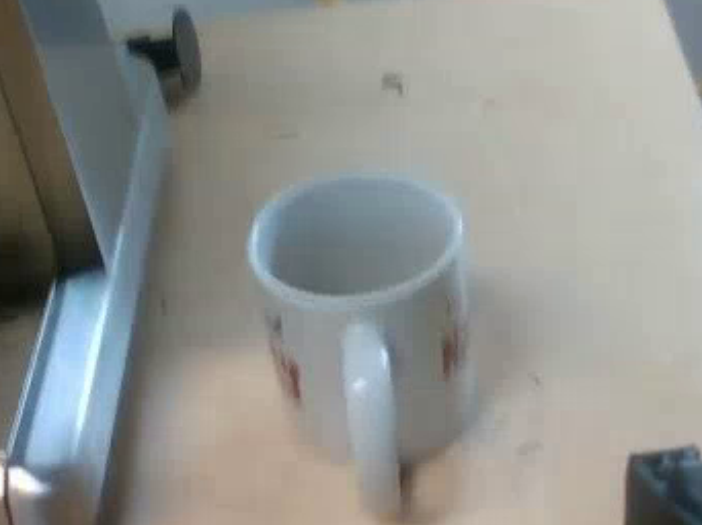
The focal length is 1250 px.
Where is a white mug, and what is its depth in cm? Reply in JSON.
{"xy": [360, 312], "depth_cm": 44.6}
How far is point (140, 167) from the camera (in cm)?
63.1
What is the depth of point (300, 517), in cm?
49.4
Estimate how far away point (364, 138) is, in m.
0.686
